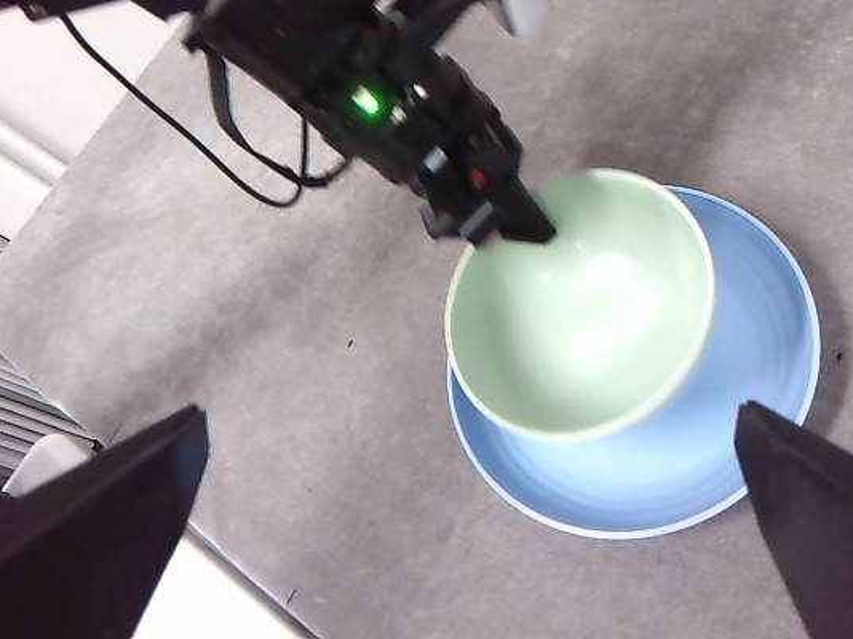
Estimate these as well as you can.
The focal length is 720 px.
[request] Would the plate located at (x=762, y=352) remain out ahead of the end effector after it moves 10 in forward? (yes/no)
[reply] no
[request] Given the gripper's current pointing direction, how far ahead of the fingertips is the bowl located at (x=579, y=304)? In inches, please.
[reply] 10.0 in
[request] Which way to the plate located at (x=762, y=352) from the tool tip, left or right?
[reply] right
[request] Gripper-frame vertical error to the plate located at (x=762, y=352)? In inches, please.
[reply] 4.2 in down
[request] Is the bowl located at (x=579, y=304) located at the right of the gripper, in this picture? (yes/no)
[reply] yes
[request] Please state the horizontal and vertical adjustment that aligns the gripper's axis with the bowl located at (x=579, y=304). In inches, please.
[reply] 2.3 in right, 3.8 in down
